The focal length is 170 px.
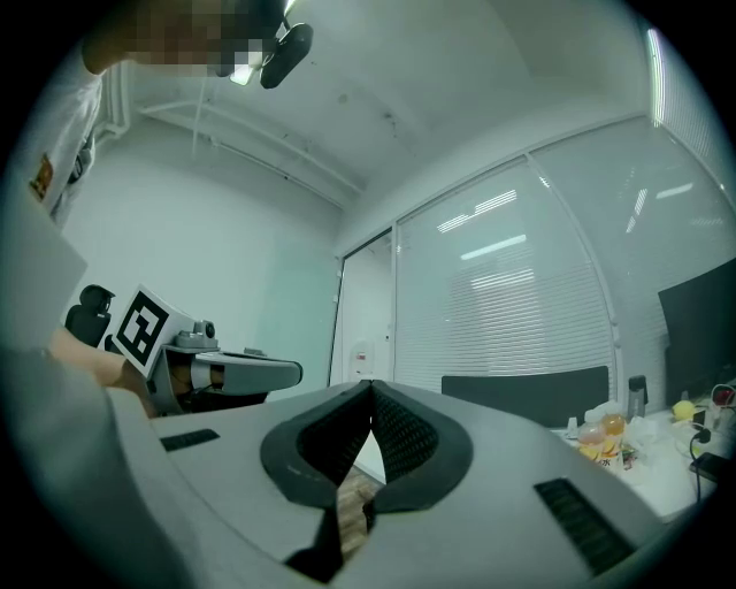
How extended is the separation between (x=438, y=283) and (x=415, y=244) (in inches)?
17.08

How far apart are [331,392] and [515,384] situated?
0.910 meters

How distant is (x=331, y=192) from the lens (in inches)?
96.50

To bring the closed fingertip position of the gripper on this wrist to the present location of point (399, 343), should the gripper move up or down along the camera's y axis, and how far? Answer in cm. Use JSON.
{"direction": "down", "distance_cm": 29.4}

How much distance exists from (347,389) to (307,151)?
2.967 meters

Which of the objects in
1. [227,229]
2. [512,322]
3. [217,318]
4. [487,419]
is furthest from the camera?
[227,229]

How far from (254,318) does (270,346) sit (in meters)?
0.330

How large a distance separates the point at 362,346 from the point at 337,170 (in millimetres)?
2642

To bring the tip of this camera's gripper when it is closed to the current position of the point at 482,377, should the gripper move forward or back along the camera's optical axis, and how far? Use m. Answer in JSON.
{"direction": "forward", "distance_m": 0.612}

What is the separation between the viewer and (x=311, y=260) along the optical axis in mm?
2054

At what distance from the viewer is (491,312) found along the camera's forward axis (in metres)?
0.812

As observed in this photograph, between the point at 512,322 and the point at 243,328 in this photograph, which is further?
the point at 243,328

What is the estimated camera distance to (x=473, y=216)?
3.429 ft

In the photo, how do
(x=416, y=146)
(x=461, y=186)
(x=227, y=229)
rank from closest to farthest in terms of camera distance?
(x=461, y=186)
(x=227, y=229)
(x=416, y=146)

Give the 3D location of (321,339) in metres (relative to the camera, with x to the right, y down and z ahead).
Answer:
(-0.543, 0.503, 1.853)

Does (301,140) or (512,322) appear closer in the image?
(512,322)

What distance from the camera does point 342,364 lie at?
7.245ft

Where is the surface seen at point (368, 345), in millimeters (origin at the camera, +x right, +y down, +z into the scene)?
(-25, 699, 2316)

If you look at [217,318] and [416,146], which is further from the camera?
[416,146]

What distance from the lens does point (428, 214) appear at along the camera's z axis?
4.457 ft

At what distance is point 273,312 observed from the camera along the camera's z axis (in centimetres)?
165.8

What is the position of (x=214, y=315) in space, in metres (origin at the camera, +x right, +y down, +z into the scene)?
(-1.489, 0.202, 1.325)

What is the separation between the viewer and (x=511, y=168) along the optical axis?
0.873m

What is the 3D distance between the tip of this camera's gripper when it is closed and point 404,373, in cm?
111.8

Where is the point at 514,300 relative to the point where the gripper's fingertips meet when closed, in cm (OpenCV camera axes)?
(74.0, -2.2, 62.8)

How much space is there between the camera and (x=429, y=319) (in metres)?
1.088

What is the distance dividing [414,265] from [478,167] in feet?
3.157
